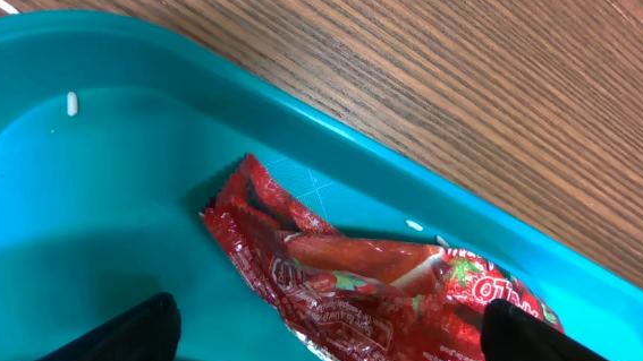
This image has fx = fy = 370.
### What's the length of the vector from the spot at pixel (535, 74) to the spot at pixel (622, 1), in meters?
0.056 m

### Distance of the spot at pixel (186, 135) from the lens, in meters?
0.109 m

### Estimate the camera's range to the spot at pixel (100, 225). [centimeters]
10.5 cm

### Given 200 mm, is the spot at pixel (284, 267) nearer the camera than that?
yes

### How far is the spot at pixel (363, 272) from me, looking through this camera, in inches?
4.3 in

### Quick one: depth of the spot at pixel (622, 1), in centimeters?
15.4 cm

